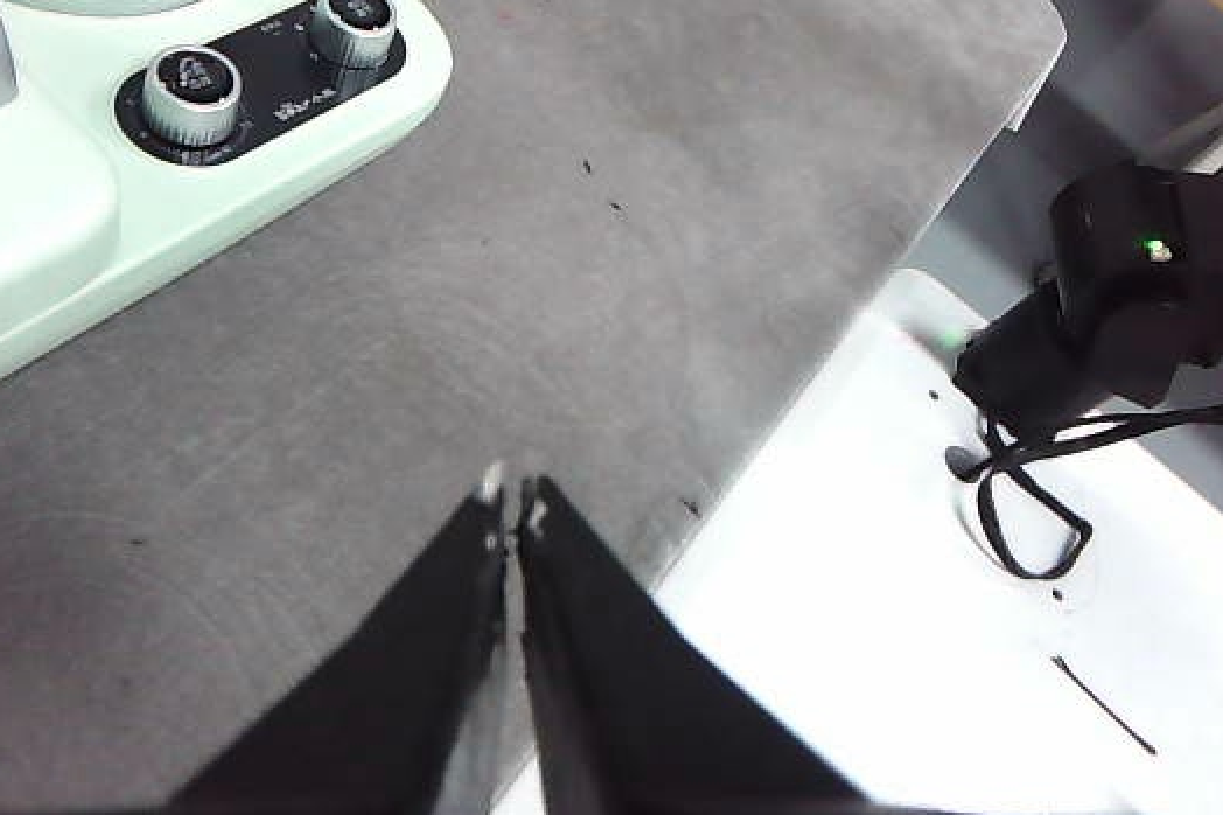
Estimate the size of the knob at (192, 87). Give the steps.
Actual span ~ 3.7 cm
Edges: (192, 47), (192, 145)
Span in the image = 145 - 47 = 98 px
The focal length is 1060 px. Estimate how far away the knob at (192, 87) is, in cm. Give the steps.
Depth = focal length * actual span / span in the image = 1060 * 3.7 / 98 = 40.0 cm
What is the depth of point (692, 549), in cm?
43.1
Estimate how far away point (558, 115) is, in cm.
55.9
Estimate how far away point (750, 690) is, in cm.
40.2
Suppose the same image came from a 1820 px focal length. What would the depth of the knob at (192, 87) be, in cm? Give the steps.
Depth = focal length * actual span / span in the image = 1820 * 3.7 / 98 = 68.7 cm
